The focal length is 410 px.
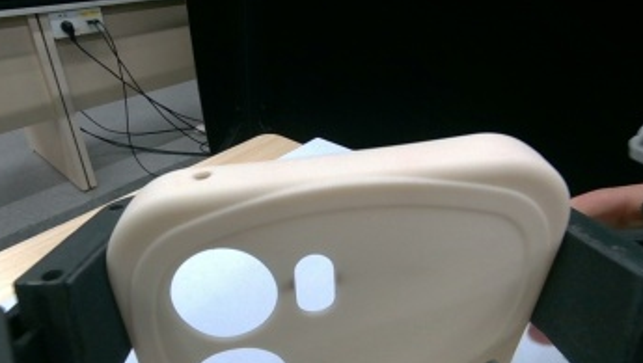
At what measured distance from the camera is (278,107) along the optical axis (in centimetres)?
140.8

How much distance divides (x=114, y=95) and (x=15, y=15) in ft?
1.341

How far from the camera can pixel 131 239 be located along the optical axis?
0.066m

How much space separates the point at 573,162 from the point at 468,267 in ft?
3.018

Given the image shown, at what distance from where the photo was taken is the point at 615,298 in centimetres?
7.1

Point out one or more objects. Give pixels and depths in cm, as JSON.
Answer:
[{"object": "cream phone case", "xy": [343, 268], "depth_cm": 7.5}]

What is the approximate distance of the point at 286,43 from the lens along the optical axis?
4.167 feet

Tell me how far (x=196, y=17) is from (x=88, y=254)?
128.6 centimetres

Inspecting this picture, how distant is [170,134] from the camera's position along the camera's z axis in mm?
2019

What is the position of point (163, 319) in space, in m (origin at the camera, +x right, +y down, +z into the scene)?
(-0.030, 0.026, 0.074)

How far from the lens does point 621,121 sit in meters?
0.773

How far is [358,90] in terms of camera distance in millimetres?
1166

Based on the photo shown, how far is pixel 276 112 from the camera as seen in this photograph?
1.425m

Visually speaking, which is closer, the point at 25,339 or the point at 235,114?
the point at 25,339

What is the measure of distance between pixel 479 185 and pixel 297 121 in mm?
1332

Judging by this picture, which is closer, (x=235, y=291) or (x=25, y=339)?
(x=25, y=339)

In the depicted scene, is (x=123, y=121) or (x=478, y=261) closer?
(x=478, y=261)

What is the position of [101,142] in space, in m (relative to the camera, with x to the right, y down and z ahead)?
(-1.073, -0.191, 1.910)
